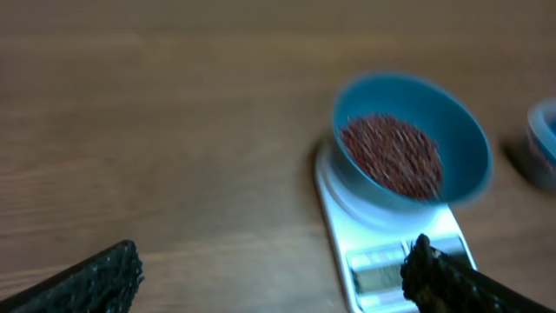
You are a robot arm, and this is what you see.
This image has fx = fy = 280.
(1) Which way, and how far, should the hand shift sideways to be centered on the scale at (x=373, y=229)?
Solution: 106 mm right
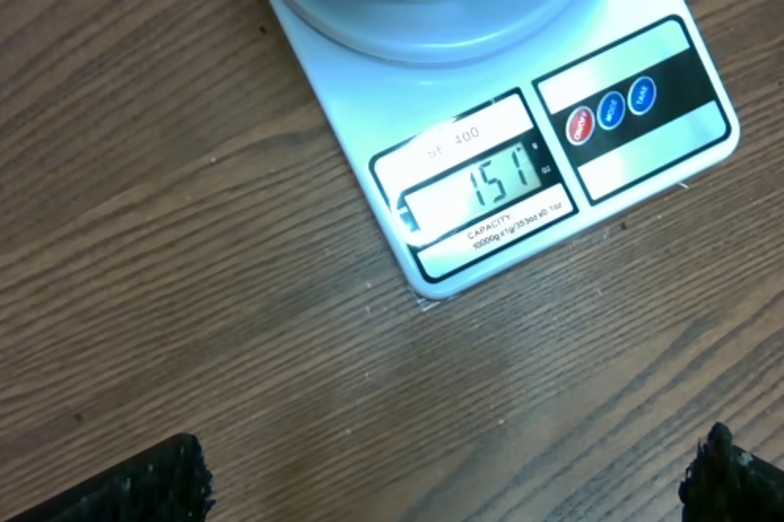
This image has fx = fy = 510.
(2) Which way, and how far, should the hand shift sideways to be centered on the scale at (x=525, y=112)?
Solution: 27 mm right
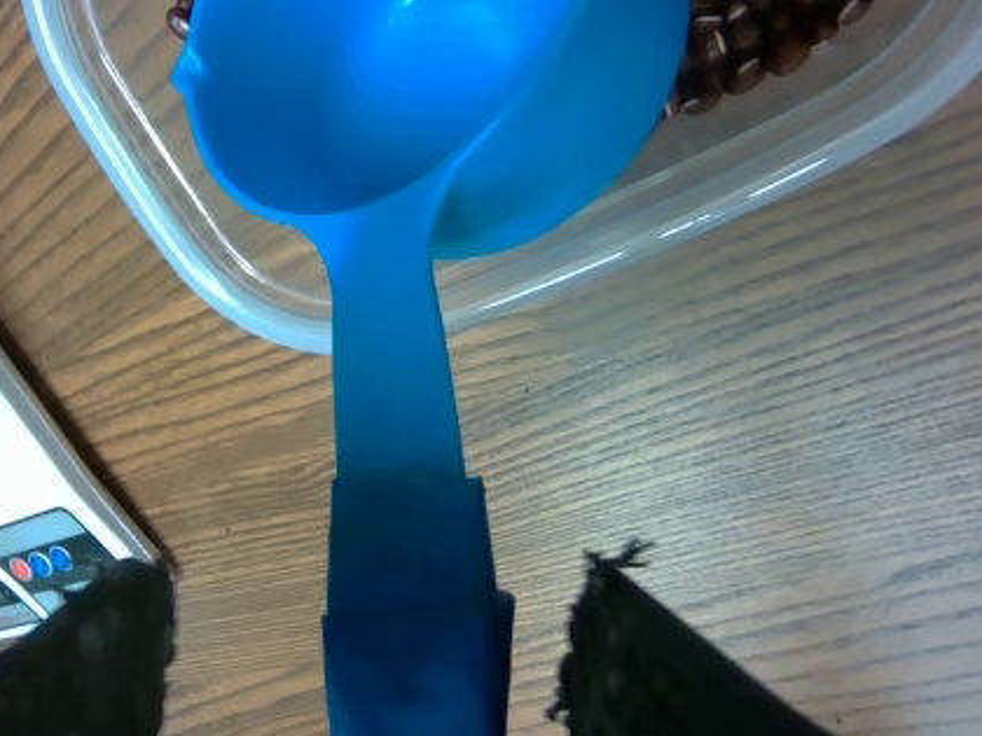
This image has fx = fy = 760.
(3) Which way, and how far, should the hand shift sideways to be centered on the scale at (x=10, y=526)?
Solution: 154 mm left
